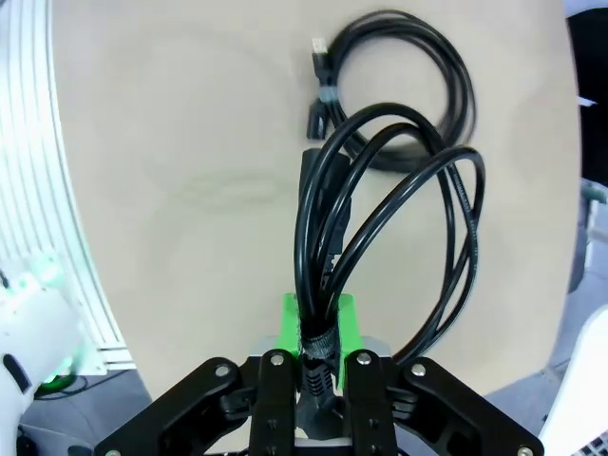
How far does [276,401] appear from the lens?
0.086m

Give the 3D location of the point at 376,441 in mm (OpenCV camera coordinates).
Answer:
(17, 49, 72)

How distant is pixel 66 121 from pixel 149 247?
0.159 metres

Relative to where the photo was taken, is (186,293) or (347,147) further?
(186,293)

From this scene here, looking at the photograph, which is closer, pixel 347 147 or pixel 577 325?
pixel 347 147

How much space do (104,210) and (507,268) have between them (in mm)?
458

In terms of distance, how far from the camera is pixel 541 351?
0.431 m

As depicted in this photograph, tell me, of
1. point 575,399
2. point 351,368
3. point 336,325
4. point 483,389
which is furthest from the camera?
point 575,399

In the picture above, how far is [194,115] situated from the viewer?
28.6 centimetres

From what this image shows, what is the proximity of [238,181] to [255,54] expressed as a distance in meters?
0.118

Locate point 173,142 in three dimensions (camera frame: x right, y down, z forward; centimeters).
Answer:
(-12.2, -8.6, 29.1)

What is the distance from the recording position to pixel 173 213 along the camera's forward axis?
1.022 ft

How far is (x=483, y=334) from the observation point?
400 millimetres

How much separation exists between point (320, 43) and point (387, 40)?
71mm

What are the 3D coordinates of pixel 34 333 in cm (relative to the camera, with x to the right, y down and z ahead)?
(-39.8, 14.2, 37.5)

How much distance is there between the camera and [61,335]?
42.9cm

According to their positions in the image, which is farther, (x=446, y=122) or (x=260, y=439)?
(x=446, y=122)

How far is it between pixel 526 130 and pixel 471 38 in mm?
121

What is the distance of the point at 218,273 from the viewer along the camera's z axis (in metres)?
0.334

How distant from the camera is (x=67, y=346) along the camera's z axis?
44.6 centimetres

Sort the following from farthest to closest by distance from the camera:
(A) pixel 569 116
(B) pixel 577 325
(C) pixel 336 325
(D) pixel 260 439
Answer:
1. (B) pixel 577 325
2. (A) pixel 569 116
3. (C) pixel 336 325
4. (D) pixel 260 439

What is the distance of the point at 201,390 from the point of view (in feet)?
0.296

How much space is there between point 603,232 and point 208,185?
1935 mm
